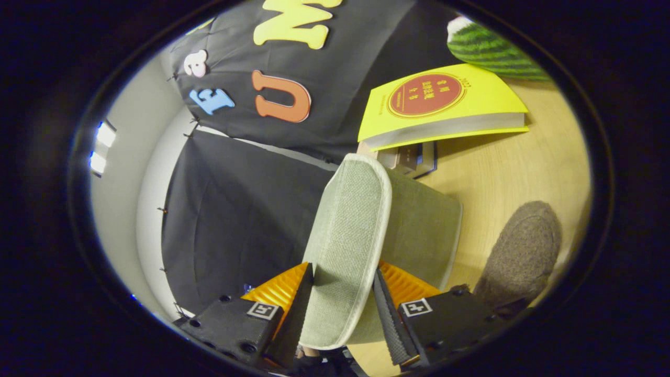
- How far into the scene is the soft storage box at (426, 230), counting from the camera? Tell me briefly.
- 0.152 m from the camera.
- Measure the soft storage box at (426, 230) to the black cloth wall at (235, 220), straight line. Tell me briefly.
- Best guess: 1.061 m.
- between the black cloth wall at (235, 220) and the thick yellow book at (445, 104) which is further from camera
Tell me briefly.
- The black cloth wall is farther.
